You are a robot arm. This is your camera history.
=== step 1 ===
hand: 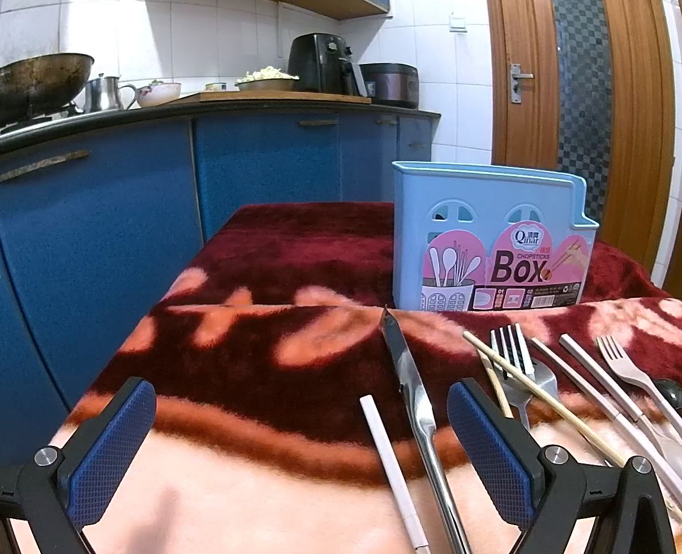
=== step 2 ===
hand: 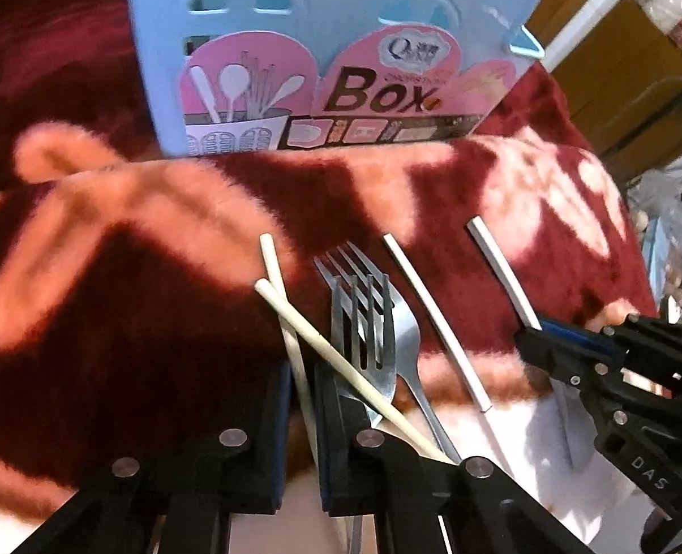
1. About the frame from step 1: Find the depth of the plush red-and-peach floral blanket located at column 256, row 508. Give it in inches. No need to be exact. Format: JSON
{"result_in": 5}
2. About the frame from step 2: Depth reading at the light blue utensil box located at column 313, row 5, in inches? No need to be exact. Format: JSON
{"result_in": 3}
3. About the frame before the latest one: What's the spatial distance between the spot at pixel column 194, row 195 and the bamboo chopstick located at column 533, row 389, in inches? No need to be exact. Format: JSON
{"result_in": 25}
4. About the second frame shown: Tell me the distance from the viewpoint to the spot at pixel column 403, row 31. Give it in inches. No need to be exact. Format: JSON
{"result_in": 4}
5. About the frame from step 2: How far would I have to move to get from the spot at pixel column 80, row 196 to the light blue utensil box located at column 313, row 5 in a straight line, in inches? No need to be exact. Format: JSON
{"result_in": 5}
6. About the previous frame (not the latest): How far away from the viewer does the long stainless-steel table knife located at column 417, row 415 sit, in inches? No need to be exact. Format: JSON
{"result_in": 6}
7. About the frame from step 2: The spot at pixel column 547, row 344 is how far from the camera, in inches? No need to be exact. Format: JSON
{"result_in": 6}
